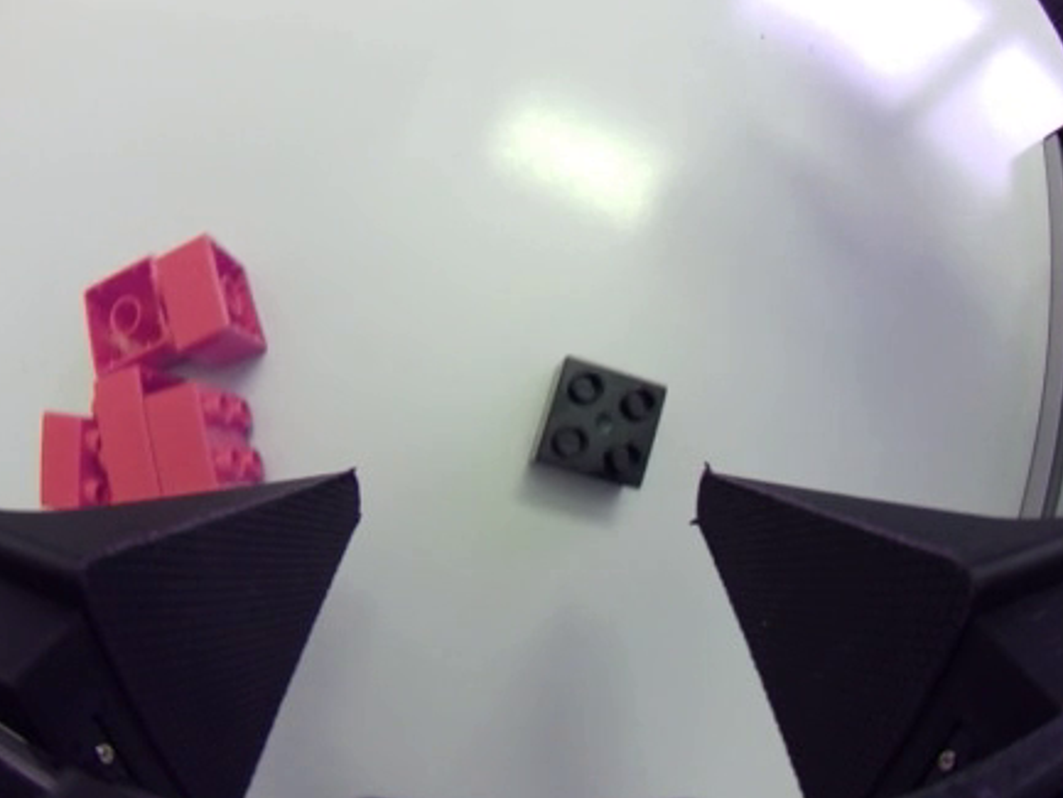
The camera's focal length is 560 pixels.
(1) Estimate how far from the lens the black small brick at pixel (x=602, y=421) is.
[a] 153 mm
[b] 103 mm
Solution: [a]
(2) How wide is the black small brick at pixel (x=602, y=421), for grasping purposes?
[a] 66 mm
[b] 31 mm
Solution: [b]
